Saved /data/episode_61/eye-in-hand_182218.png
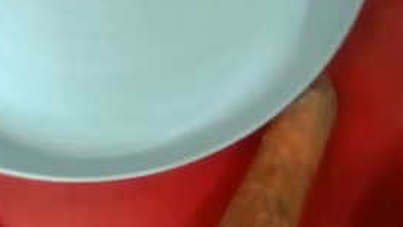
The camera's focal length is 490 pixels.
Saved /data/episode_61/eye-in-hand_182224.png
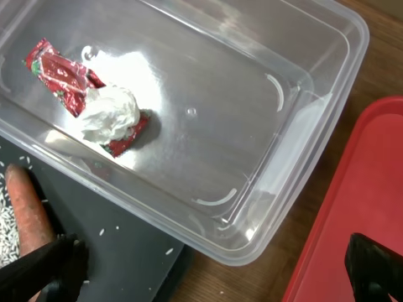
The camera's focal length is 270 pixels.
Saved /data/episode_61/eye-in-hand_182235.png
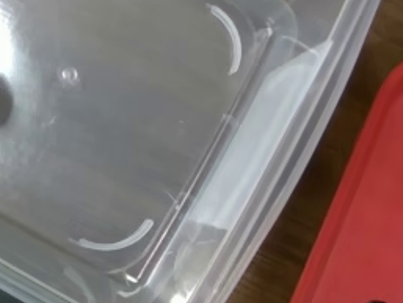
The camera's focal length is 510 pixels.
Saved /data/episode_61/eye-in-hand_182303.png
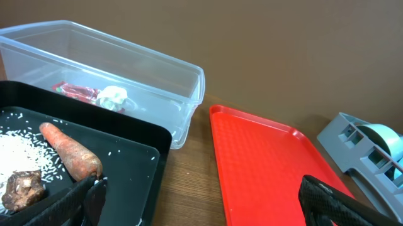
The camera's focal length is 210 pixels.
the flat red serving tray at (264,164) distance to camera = 16.8 in
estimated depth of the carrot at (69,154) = 9.8 in
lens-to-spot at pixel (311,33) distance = 21.3 in
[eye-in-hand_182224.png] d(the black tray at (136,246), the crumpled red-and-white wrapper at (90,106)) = 5.2 in
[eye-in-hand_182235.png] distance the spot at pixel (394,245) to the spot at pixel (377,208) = 0.8 in
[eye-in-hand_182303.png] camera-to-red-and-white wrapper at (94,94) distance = 13.0 in
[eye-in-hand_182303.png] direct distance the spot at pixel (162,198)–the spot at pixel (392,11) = 27.2 in
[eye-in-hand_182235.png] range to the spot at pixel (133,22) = 10.8 in
